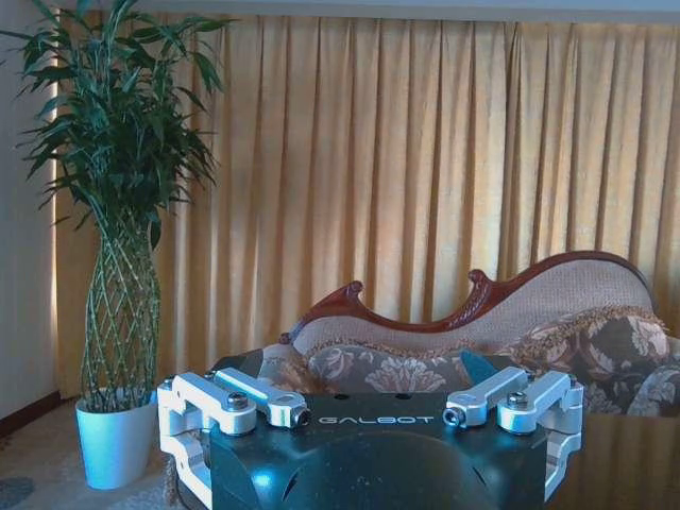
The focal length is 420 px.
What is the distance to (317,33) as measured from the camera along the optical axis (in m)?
2.403

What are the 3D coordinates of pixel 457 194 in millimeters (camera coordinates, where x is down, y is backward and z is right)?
(-377, -2417, 666)

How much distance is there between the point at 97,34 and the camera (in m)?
1.830

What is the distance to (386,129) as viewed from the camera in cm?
242.8

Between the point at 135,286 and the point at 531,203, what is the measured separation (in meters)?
2.149

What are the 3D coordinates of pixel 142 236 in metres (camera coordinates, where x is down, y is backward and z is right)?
(-0.106, -1.860, -0.888)

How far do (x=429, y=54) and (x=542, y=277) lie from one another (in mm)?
1412

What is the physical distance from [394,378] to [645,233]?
1.859 m

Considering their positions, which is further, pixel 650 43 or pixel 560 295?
pixel 650 43

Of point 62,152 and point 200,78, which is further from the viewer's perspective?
point 200,78

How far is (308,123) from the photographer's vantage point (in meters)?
2.441

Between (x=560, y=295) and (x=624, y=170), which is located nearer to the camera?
(x=560, y=295)

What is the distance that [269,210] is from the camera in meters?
2.482

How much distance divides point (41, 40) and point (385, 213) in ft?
5.973

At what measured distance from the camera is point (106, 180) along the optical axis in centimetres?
169.0

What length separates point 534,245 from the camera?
2482 millimetres

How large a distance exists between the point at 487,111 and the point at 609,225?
0.987 metres

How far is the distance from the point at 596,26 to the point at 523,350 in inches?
78.33

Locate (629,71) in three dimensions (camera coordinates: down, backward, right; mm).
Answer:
(-1083, -2388, 1651)

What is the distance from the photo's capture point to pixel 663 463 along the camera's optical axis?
0.586 metres

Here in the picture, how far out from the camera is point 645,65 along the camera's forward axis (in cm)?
238.4
